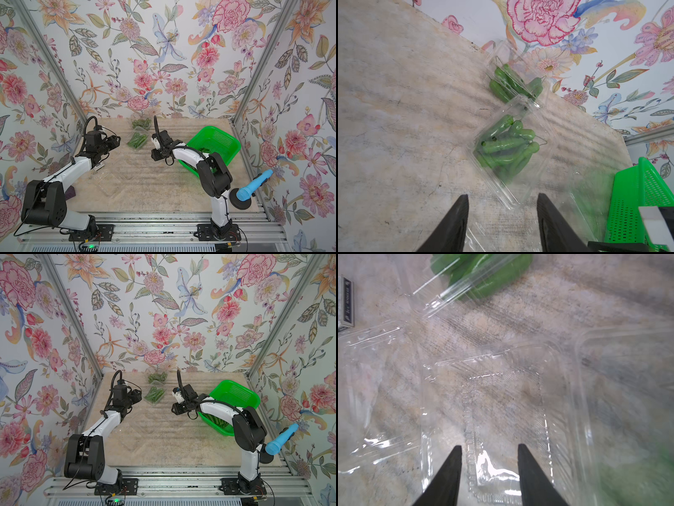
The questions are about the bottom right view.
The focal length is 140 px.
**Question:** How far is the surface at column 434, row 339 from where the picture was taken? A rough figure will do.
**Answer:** 0.19 m

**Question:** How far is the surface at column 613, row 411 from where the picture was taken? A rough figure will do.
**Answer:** 0.15 m

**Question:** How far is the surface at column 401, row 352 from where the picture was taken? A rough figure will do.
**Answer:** 0.20 m

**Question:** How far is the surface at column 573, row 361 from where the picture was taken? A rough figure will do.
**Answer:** 0.16 m

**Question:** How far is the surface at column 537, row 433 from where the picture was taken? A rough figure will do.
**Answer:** 0.16 m

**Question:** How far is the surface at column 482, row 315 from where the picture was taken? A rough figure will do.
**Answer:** 0.19 m

